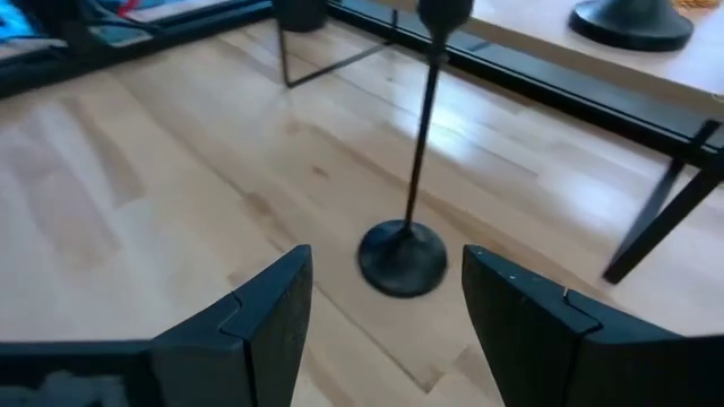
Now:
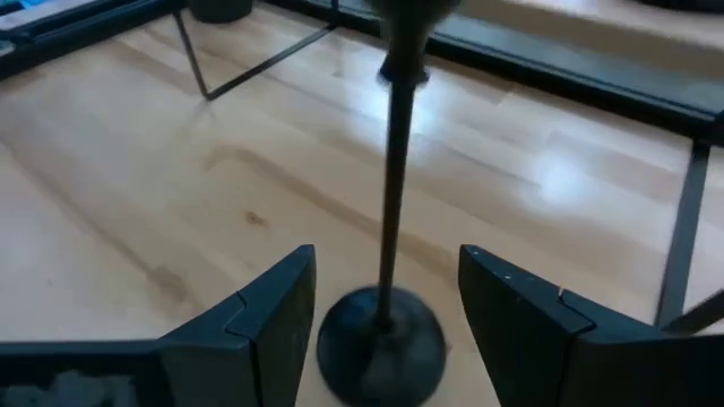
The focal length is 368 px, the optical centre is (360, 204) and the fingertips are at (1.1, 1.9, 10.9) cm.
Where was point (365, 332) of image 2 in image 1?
[393, 240]
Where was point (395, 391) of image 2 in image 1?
[407, 281]
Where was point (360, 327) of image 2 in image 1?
[389, 239]
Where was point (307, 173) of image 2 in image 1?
[361, 147]
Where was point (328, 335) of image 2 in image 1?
[364, 248]
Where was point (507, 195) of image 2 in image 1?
[512, 178]
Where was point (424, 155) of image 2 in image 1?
[453, 145]
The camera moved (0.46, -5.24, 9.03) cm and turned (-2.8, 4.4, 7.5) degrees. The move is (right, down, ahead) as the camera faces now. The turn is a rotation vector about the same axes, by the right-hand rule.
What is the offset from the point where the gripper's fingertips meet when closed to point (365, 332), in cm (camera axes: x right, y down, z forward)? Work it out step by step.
In image 1: (393, 240)
Lens distortion: small
With the camera's turn undone = (393, 240) rotated by (2.8, -4.4, -7.5) degrees = (368, 219)
Shift in y = 219 - 332 = -113 px
Pixels from centre = 219 - 204 = 15 px
Depth = (focal length * move down - pixels from centre * move ahead) / shift = (368 * (-5.24) - 15 * 9.03) / (-113) = (-1928.32 - 135.45) / (-113) = -2063.77 / (-113) = 18.3 cm
Right of the camera = (x - centre x) * depth / focal length = (365 - 360) * 18.3 / 368 = 0.2 cm
Down from the camera = (y - centre y) * depth / focal length = (332 - 204) * 18.3 / 368 = 6.4 cm
Offset = (right, down, depth) - fingertips = (0.2, 6.4, 18.3) - (1.1, 1.9, 10.9) = (-0.9, 4.5, 7.4) cm
If I closed now, would that point be between the fingertips? no
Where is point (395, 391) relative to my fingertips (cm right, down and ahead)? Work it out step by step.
In image 1: (407, 281)
Lens distortion: small
With the camera's turn undone = (407, 281) rotated by (2.8, -4.4, -7.5) degrees = (387, 257)
Shift in y = 257 - 391 = -134 px
Pixels from centre = 257 - 204 = 53 px
Depth = (focal length * move down - pixels from centre * move ahead) / shift = (368 * (-5.24) - 53 * 9.03) / (-134) = (-1928.32 - 478.59) / (-134) = -2406.91 / (-134) = 18.0 cm
Right of the camera = (x - centre x) * depth / focal length = (395 - 360) * 18.0 / 368 = 1.7 cm
Down from the camera = (y - centre y) * depth / focal length = (391 - 204) * 18.0 / 368 = 9.1 cm
Offset = (right, down, depth) - fingertips = (1.7, 9.1, 18.0) - (1.1, 1.9, 10.9) = (0.6, 7.2, 7.1) cm
If I closed now, would that point be between the fingertips? no
